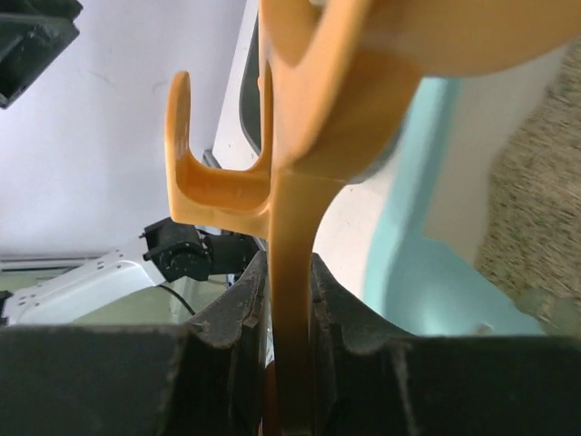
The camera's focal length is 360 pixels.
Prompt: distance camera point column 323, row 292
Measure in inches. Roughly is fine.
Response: It's about 4 inches away.

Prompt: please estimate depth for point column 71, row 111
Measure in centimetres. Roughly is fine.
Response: Approximately 63 centimetres.

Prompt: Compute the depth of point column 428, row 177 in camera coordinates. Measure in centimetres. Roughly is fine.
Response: The depth is 15 centimetres.

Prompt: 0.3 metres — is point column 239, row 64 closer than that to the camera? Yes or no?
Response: no

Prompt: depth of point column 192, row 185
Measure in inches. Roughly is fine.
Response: Somewhere near 5 inches.

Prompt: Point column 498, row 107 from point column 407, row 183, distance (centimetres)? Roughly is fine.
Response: It comes to 8 centimetres.

